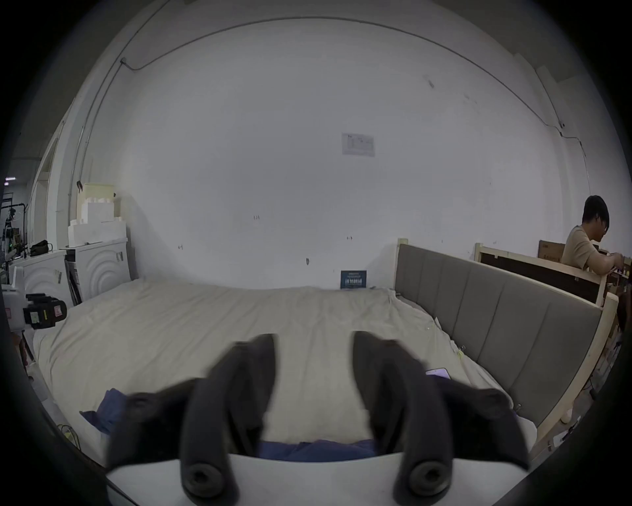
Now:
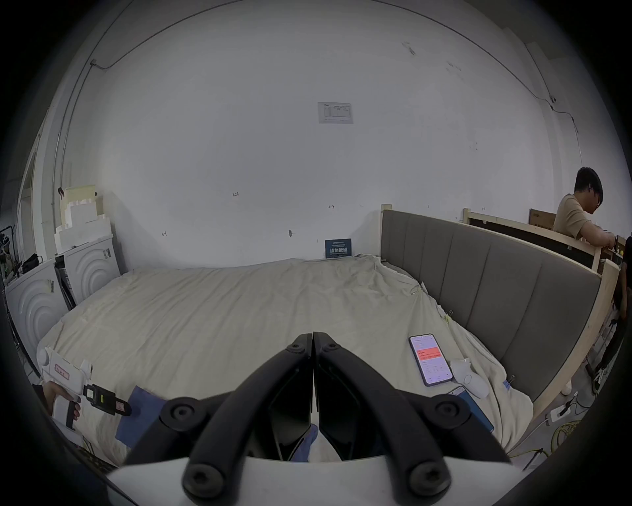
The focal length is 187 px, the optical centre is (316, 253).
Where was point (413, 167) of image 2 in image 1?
[429, 202]
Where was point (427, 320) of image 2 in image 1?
[440, 354]
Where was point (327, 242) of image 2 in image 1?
[343, 273]
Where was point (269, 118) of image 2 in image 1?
[294, 146]
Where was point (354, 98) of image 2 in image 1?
[376, 131]
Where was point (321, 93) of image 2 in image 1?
[346, 125]
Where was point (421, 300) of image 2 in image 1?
[435, 336]
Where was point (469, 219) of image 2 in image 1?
[481, 254]
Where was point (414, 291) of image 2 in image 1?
[429, 326]
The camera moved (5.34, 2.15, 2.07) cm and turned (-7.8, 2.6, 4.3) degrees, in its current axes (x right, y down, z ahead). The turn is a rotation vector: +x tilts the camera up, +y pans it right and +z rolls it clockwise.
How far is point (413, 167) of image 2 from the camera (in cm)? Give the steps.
Same point in image 1: (429, 202)
Lens distortion: too large to triangulate
Estimated depth: about 112.2 cm
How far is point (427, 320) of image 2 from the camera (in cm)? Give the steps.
Same point in image 1: (440, 354)
Lens distortion: too large to triangulate
Estimated depth: about 49.8 cm
